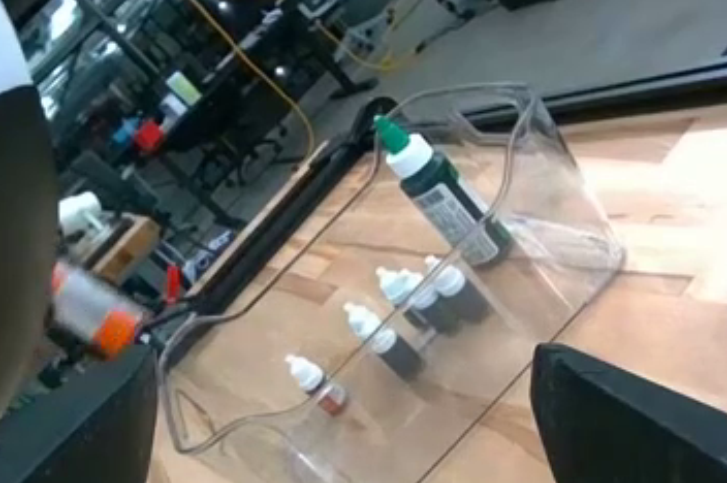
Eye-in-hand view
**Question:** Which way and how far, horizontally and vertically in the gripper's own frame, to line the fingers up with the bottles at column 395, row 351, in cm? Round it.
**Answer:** Go 4 centimetres to the right and 11 centimetres down.

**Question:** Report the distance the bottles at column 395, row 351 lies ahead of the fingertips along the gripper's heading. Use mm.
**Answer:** Still 213 millimetres.

